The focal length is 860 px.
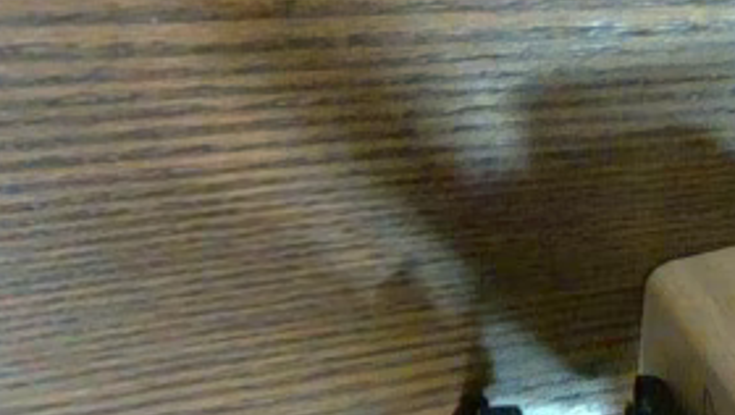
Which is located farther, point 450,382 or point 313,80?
point 450,382

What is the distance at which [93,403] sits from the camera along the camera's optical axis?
0.086 metres

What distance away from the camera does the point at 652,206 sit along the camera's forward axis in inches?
3.39

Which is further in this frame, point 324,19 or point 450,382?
point 450,382

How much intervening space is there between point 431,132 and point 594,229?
0.022 metres

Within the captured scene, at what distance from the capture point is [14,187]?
0.242 feet

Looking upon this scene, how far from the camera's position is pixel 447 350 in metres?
0.091

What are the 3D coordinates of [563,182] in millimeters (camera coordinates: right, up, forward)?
(19, 2, 83)

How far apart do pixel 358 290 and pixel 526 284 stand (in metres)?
0.018

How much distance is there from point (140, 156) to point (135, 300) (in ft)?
0.047

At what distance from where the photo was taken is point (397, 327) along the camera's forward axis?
88 mm

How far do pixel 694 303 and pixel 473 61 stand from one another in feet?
0.113

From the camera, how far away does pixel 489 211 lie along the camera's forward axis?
8.3cm

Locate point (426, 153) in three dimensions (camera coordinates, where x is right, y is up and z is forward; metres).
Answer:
(0.006, 0.005, 0.078)

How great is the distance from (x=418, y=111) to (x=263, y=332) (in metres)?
0.026

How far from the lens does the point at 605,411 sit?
0.101m

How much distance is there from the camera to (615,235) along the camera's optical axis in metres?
0.087

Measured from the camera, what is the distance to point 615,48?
7.6 cm

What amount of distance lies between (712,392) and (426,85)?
0.040 metres

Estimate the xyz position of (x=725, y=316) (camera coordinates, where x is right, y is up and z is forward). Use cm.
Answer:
(3.6, -1.1, 8.1)
